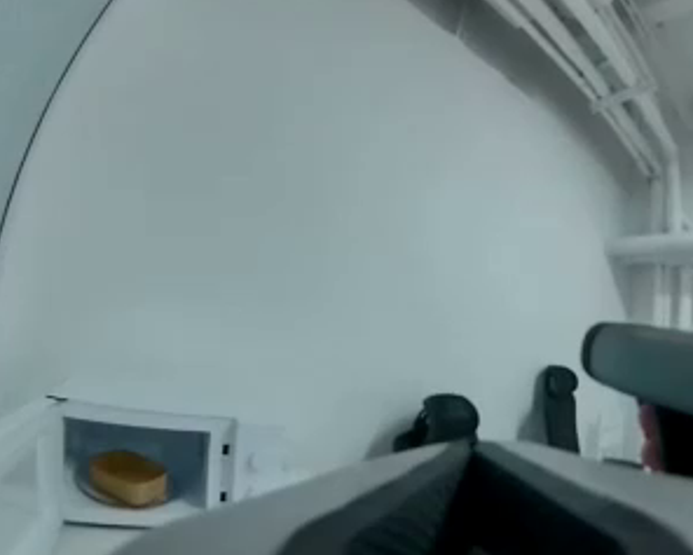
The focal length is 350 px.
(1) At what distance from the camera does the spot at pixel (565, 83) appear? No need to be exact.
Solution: 7 ft
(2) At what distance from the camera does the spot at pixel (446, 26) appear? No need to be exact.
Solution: 5 ft
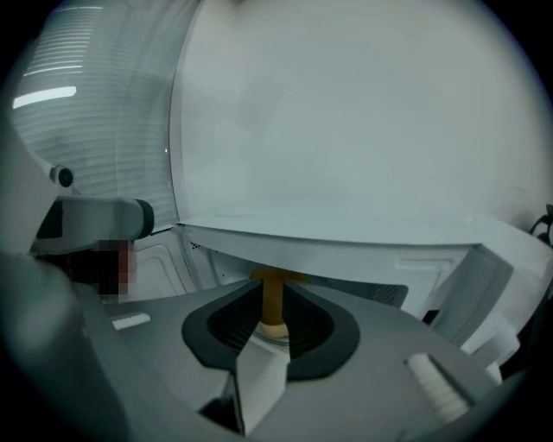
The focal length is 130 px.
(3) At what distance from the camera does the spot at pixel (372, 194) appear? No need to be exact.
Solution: 1 ft
